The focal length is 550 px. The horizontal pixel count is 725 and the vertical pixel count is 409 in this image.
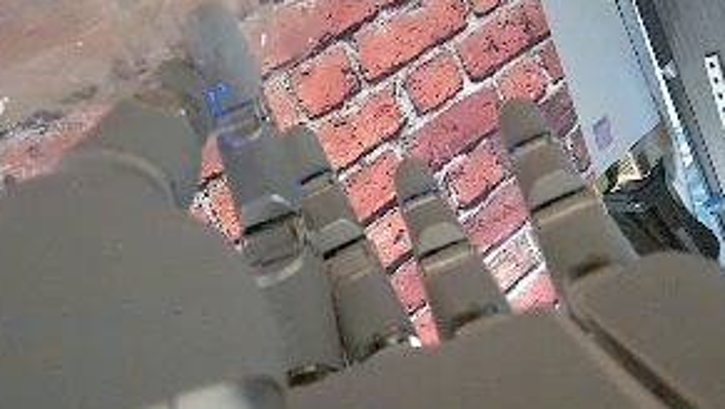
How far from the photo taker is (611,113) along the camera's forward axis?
1.840m

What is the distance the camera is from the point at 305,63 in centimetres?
67.6

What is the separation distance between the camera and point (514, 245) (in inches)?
32.79

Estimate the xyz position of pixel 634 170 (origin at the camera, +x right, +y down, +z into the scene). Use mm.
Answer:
(887, -99, 1893)

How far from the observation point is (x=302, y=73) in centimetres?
67.5

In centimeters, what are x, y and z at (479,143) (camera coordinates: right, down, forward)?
(16.2, -7.8, 80.0)

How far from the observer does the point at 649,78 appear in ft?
6.258

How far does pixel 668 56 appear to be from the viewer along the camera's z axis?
1.811 meters

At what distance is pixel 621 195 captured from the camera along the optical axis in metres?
1.912

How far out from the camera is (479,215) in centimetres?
80.0

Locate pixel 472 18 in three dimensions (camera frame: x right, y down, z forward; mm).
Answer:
(150, -237, 794)

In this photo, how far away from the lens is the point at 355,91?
708mm
